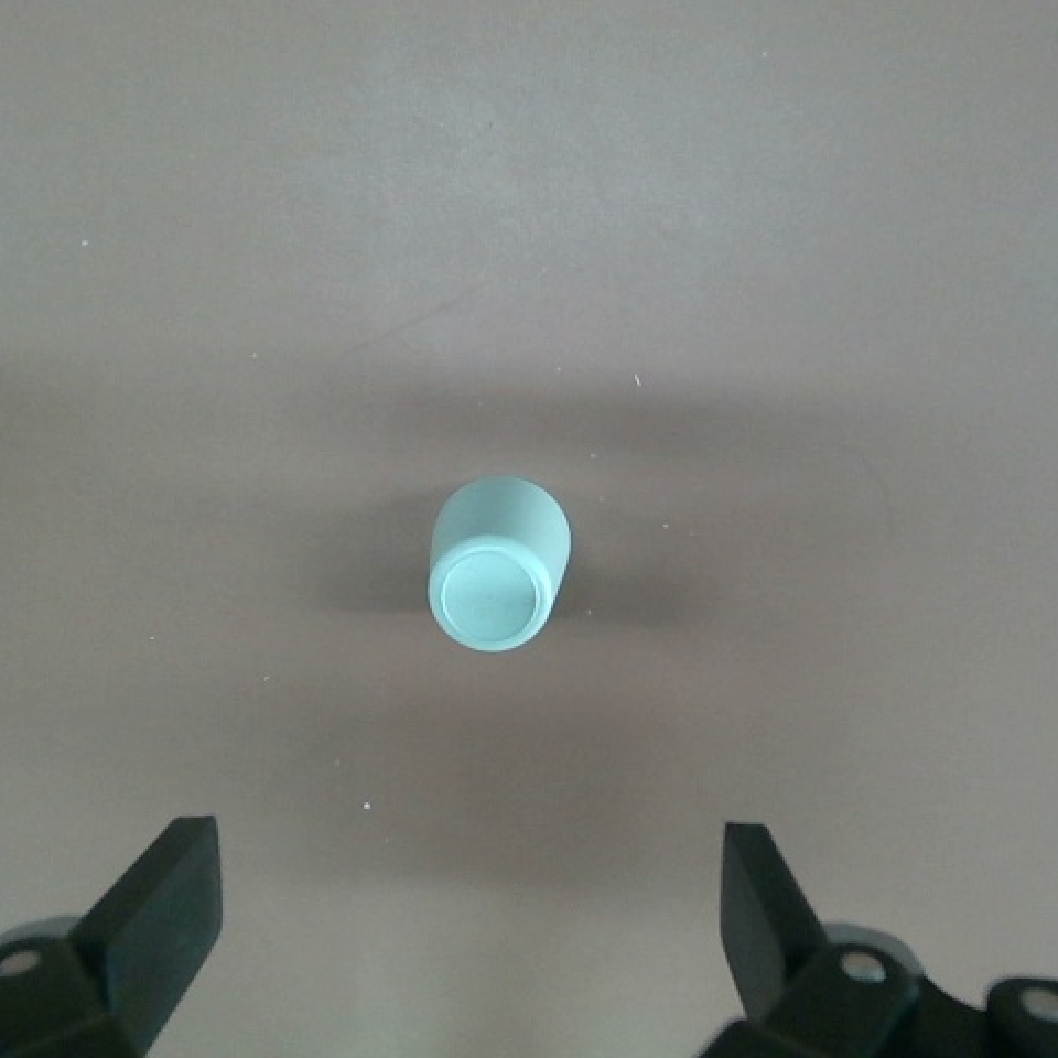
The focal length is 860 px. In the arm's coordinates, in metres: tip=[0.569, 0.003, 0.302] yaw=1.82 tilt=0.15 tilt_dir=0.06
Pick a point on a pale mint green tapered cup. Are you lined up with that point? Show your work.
Pale mint green tapered cup: at (499, 556)
Where the gripper would land: (522, 528)
Offset right in the image ≈ -0.009 m
Offset up in the image ≈ -0.008 m
Image right, in the arm's axes = (cos(yaw), sin(yaw)) = (cos(1.82), sin(1.82)) = (-0.247, 0.969)
Image up, in the arm's axes = (-sin(yaw), cos(yaw)) = (-0.969, -0.247)
Move = offset right · image right + offset up · image up = -0.009 · (-0.247, 0.969) + (-0.008) · (-0.969, -0.247) = (0.010, -0.007) m
Target = tip + move = (0.569, 0.003) + (0.010, -0.007) = (0.579, -0.004) m
Length of the move = √(0.010² + (-0.007)²) = 0.012 m
Lined up (within 0.02 m)? 0.012 < 0.02, so yes
